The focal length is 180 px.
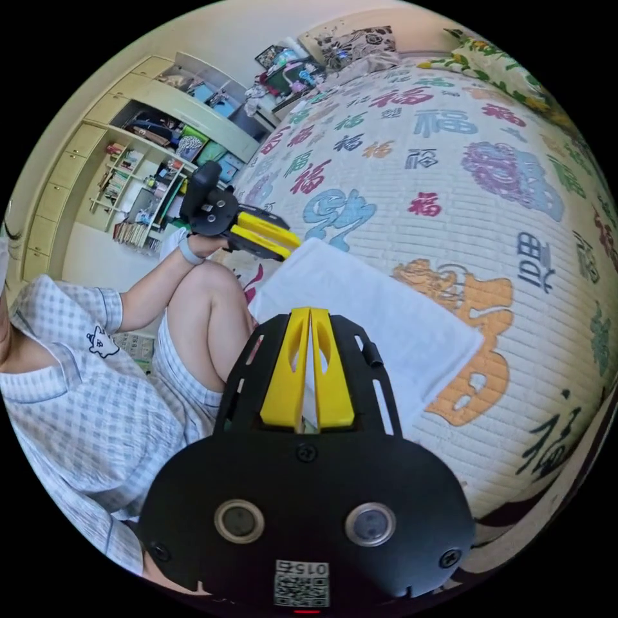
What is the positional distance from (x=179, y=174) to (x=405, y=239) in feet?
9.027

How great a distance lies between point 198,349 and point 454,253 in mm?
463

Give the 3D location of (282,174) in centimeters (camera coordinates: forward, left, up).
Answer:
(48.0, 8.2, 44.2)

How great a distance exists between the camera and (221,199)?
0.752 feet

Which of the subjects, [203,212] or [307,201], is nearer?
[203,212]

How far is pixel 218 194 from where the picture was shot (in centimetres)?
22.7

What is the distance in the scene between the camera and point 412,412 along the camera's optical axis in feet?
0.525

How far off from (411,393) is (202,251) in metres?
0.383

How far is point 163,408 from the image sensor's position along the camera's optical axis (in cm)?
24.4

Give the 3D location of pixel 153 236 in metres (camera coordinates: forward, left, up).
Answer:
(1.669, 1.950, 0.953)

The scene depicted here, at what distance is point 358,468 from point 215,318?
362 millimetres

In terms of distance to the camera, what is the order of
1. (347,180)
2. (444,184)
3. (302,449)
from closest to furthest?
(302,449) → (444,184) → (347,180)

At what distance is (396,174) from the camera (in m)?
0.235

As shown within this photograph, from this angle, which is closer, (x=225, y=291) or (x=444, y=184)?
(x=444, y=184)

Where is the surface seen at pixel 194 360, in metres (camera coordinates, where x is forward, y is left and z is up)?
(0.330, 0.238, -0.102)

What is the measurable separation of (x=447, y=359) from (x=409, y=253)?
0.137 m

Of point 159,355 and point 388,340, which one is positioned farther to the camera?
point 159,355

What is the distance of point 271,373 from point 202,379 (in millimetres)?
363

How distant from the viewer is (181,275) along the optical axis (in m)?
0.311

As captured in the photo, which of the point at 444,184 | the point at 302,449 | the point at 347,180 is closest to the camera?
the point at 302,449

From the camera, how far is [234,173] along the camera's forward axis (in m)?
2.039

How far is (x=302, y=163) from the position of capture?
1.380 ft

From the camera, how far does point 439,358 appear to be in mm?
159
